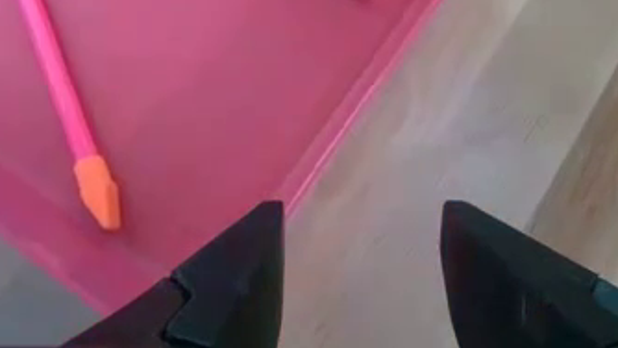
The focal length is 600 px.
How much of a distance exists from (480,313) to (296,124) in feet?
0.454

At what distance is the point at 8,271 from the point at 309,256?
0.329 ft

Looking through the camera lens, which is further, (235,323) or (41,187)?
(41,187)

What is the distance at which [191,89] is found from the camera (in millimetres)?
218

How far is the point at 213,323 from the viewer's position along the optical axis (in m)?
0.064

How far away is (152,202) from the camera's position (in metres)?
0.209

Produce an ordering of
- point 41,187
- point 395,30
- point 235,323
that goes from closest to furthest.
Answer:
point 235,323, point 41,187, point 395,30

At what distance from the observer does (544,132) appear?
224 mm

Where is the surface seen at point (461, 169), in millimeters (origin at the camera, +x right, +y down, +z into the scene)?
(56, -2, 220)

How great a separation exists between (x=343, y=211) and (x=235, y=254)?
0.133m

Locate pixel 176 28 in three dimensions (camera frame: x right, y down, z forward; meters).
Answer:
(-0.049, -0.054, 0.221)

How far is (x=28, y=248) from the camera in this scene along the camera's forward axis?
0.204 metres

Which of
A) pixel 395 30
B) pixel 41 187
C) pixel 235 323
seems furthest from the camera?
pixel 395 30

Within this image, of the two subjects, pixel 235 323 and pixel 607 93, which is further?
pixel 607 93

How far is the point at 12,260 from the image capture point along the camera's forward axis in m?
0.203

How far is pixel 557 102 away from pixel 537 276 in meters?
0.170

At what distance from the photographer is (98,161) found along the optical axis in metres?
0.202

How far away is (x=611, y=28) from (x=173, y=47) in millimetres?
173

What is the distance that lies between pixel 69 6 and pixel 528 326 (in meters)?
0.203

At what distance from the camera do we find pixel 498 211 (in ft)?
0.714

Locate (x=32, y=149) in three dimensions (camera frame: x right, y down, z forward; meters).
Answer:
(-0.096, -0.009, 0.210)

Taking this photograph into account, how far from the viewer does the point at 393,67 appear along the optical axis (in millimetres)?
225
